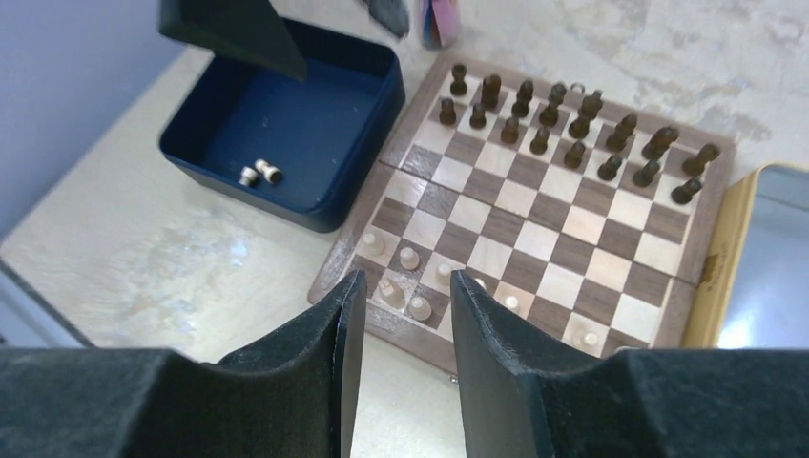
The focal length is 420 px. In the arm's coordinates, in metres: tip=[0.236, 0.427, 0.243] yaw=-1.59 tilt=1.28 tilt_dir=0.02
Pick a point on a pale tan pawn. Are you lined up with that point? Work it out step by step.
Pale tan pawn: at (420, 307)
Going straight down, the gripper lands at: (439, 346)
Gap right in the picture ≈ -0.015 m
Gap up in the picture ≈ 0.031 m
Picture right, in the arm's axes = (cos(yaw), sin(yaw)) = (cos(-1.59), sin(-1.59)) = (-0.019, -1.000)
Picture up, in the arm's axes = (-sin(yaw), cos(yaw)) = (1.000, -0.019)
Move = gap right × picture right + gap up × picture up = -0.015 × (-0.019, -1.000) + 0.031 × (1.000, -0.019) = (0.031, 0.014) m
New position = tip + move = (0.236, 0.427) + (0.031, 0.014) = (0.267, 0.441) m
Distance to move = √(0.031² + 0.014²) = 0.034 m
Lined up (within 0.02 m)? 0.034 ≥ 0.02, so no
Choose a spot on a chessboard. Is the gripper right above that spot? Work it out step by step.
Chessboard: at (492, 199)
Going straight down, the gripper lands at: (439, 346)
Gap right in the picture ≈ 0.051 m
Gap up in the picture ≈ 0.125 m
Picture right, in the arm's axes = (cos(yaw), sin(yaw)) = (cos(-1.59), sin(-1.59)) = (-0.019, -1.000)
Picture up, in the arm's axes = (-sin(yaw), cos(yaw)) = (1.000, -0.019)
Move = gap right × picture right + gap up × picture up = 0.051 × (-0.019, -1.000) + 0.125 × (1.000, -0.019) = (0.124, -0.053) m
New position = tip + move = (0.236, 0.427) + (0.124, -0.053) = (0.360, 0.374) m
Distance to move = √(0.124² + (-0.053)²) = 0.135 m
Lined up (within 0.02 m)? 0.135 ≥ 0.02, so no
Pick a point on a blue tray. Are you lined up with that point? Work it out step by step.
Blue tray: at (313, 124)
Going straight down, the gripper lands at: (439, 346)
Gap right in the picture ≈ -0.128 m
Gap up in the picture ≈ 0.232 m
Picture right, in the arm's axes = (cos(yaw), sin(yaw)) = (cos(-1.59), sin(-1.59)) = (-0.019, -1.000)
Picture up, in the arm's axes = (-sin(yaw), cos(yaw)) = (1.000, -0.019)
Move = gap right × picture right + gap up × picture up = -0.128 × (-0.019, -1.000) + 0.232 × (1.000, -0.019) = (0.234, 0.124) m
New position = tip + move = (0.236, 0.427) + (0.234, 0.124) = (0.470, 0.551) m
Distance to move = √(0.234² + 0.124²) = 0.265 m
Lined up (within 0.02 m)? 0.265 ≥ 0.02, so no
